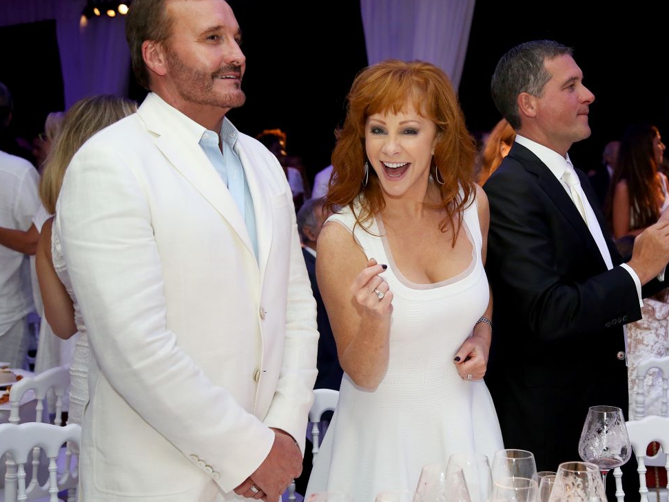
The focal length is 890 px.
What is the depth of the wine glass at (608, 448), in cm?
203.9
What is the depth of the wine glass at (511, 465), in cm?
168.3
